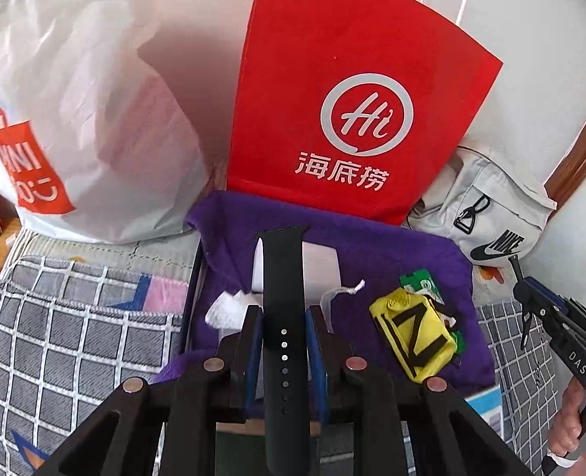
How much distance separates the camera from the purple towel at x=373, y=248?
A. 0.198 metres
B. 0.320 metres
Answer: B. 0.320 metres
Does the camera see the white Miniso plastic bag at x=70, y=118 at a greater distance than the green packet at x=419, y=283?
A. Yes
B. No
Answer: B. No
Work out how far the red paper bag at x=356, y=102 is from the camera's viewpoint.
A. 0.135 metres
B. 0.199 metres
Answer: B. 0.199 metres
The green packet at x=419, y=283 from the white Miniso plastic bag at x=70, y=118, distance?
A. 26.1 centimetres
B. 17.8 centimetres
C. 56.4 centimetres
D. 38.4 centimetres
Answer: D. 38.4 centimetres
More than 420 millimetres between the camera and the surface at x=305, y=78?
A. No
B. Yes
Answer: A. No
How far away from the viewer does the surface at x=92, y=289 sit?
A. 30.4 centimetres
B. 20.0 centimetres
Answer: B. 20.0 centimetres
